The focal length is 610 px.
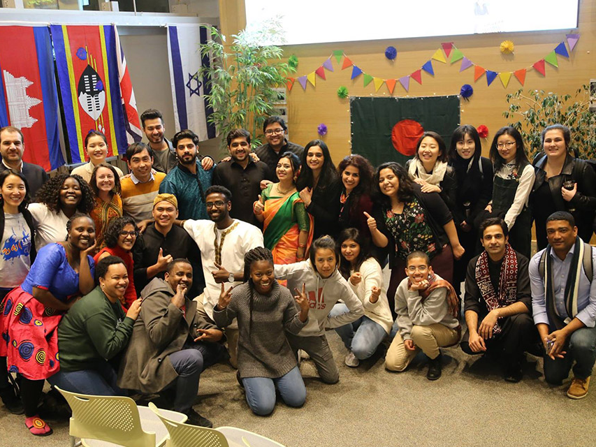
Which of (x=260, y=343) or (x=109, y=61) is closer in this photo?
(x=260, y=343)

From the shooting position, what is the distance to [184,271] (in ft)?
11.5

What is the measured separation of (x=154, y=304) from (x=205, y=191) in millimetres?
1132

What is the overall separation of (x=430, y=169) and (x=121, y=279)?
223cm

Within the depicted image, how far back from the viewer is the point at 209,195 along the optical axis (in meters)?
3.87

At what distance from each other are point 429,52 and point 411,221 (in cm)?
299

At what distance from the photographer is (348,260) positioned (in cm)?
415

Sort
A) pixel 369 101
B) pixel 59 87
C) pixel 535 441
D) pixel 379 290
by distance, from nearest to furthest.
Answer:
pixel 535 441
pixel 379 290
pixel 59 87
pixel 369 101

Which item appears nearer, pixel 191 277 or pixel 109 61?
pixel 191 277

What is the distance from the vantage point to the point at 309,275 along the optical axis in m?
3.90

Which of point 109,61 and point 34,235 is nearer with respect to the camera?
point 34,235

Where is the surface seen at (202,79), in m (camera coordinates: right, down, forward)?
(-1.17, -1.78, 7.52)

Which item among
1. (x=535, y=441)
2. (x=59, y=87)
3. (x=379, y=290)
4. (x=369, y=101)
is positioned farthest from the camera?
(x=369, y=101)

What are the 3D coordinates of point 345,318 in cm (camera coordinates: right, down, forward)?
(32, 64, 405)

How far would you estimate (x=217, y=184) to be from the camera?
4.44 metres

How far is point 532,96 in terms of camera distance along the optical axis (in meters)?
5.99

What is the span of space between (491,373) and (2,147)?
344cm

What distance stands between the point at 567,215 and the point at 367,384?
1.61 metres

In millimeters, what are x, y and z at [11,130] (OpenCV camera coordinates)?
(-1814, -586, 3876)

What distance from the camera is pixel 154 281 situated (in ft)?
11.6

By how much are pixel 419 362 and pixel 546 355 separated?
82 centimetres

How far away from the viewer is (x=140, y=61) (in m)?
6.95

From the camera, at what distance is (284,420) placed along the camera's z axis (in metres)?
3.49
